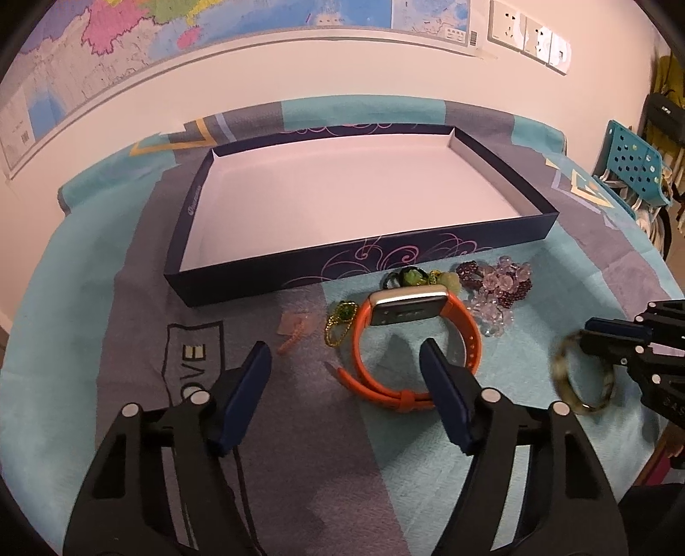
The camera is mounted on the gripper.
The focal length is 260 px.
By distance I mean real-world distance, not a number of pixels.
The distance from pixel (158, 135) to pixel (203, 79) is 102 millimeters.
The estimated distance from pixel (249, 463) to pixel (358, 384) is 65 millimeters.
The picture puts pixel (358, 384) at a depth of 107 millimeters.
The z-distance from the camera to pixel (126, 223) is 205 millimeters.
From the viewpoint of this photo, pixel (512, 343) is 131 millimeters away.
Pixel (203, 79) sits 243 millimeters from the camera.
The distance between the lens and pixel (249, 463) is 93 millimeters.
